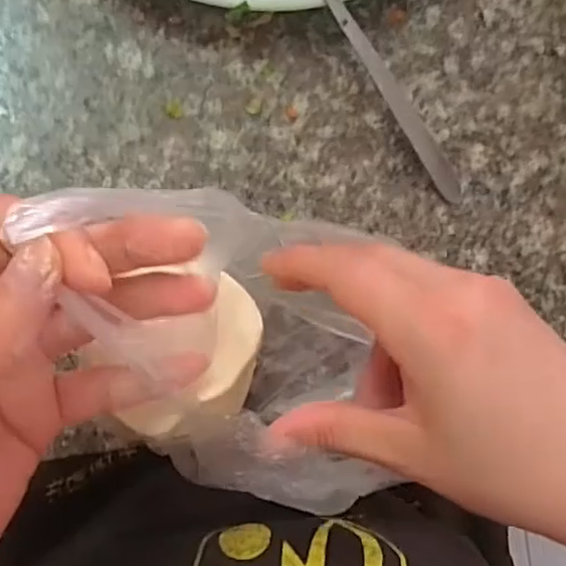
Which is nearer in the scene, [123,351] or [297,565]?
[123,351]

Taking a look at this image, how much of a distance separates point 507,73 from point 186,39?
0.163 meters

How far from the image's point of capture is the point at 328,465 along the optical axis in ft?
0.801

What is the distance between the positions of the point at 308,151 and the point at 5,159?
144mm

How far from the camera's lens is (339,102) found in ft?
1.089

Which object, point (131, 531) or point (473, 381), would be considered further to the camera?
point (131, 531)

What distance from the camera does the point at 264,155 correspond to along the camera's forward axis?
0.323m

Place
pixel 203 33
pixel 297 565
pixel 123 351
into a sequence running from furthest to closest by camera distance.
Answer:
pixel 203 33, pixel 297 565, pixel 123 351

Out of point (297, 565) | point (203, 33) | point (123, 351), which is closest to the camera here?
point (123, 351)

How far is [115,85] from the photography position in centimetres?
31.5

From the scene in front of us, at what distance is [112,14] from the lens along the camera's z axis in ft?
1.046

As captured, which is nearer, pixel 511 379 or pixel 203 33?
pixel 511 379

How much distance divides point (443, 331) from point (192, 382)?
7.9cm

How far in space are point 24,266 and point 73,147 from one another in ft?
0.541

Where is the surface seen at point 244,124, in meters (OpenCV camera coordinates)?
(-0.019, -0.077, 0.323)

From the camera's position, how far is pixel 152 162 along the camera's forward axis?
1.032ft

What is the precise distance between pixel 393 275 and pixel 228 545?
169 mm

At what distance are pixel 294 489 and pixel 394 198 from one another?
0.163 meters

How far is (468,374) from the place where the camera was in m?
0.201

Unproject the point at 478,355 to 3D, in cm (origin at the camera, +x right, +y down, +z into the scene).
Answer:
(5.9, 2.2, 20.1)

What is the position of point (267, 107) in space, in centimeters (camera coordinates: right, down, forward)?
(-0.8, -8.5, 32.6)

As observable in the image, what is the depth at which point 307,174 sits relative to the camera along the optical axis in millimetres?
325

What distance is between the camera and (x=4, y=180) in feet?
0.994
